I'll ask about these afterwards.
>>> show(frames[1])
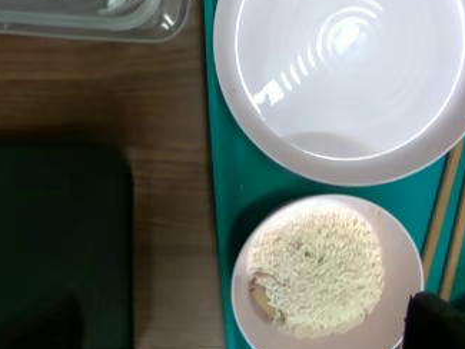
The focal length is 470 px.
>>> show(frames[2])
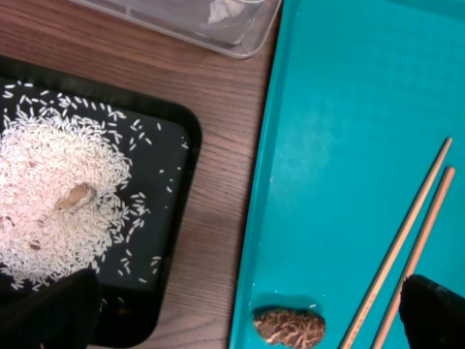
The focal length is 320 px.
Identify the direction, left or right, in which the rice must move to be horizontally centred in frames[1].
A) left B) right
A
